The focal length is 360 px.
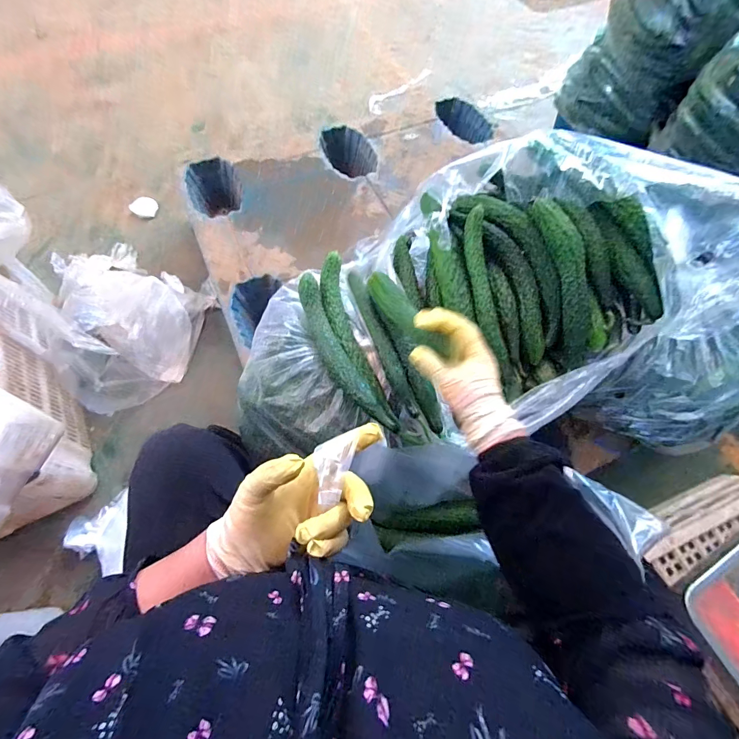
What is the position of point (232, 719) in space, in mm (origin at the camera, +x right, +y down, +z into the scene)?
(-68, 173, 173)

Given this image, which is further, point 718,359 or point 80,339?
point 80,339

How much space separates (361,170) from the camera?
1208mm

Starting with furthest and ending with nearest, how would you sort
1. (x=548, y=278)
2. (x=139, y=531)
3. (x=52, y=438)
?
(x=548, y=278), (x=52, y=438), (x=139, y=531)

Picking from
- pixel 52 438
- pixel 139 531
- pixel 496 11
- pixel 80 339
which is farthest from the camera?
pixel 496 11

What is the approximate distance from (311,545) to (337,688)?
0.108 meters

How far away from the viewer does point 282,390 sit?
0.528 meters

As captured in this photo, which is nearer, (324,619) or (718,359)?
(324,619)

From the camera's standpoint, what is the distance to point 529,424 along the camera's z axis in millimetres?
534

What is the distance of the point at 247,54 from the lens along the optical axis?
150.8 centimetres

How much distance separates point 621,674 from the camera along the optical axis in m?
0.233

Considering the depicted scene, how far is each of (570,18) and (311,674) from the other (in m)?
2.661

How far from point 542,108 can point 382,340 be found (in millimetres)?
1536

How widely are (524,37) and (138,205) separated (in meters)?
1.904

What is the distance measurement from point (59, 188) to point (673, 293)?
5.271ft

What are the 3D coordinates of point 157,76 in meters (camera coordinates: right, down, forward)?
(-0.841, -1.159, 1.428)

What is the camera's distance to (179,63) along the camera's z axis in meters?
1.471

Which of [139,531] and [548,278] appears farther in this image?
[548,278]

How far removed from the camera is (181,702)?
0.571 feet

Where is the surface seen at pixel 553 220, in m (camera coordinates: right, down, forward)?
(0.281, -0.226, 0.561)

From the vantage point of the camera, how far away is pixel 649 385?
634 mm

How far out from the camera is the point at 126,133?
49.29 inches

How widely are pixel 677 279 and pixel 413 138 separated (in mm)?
900
